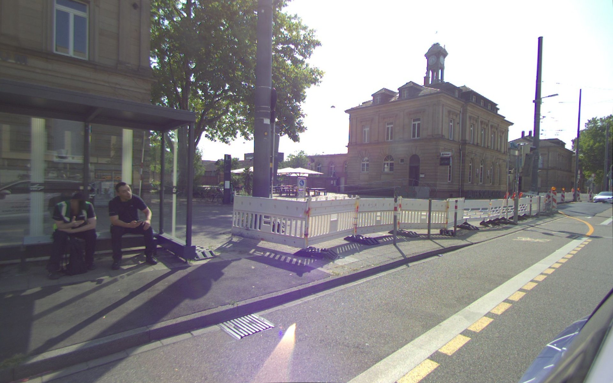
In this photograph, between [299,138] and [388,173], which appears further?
[388,173]

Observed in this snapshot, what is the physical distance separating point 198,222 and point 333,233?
4.48 meters

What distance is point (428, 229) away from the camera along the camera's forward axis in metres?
11.0

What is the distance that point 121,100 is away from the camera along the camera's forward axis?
4.53m

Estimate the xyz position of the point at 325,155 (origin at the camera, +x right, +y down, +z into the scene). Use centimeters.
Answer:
(380, -504, 5114)

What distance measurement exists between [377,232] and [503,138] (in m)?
43.5

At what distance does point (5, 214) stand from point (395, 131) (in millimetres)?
33259

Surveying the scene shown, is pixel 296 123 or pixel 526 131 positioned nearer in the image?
pixel 296 123

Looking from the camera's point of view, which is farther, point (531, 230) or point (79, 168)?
point (79, 168)

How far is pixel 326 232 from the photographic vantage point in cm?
704

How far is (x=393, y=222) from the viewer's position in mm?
9486

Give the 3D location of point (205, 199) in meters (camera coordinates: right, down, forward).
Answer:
(-6.28, 0.75, 20.59)

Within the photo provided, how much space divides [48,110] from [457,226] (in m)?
12.3

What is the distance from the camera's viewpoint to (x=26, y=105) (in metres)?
5.06

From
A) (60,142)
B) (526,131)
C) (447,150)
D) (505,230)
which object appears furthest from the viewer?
(526,131)

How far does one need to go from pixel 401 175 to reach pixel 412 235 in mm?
27125

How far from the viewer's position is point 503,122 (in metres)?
43.1

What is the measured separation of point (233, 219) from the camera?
7.57 meters

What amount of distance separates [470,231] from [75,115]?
1142cm

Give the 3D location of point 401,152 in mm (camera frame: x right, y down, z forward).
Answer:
(10908, -3764, 34908)

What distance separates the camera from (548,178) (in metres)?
63.8

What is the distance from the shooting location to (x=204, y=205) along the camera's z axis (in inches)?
615

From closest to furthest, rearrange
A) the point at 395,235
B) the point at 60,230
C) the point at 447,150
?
the point at 60,230, the point at 395,235, the point at 447,150
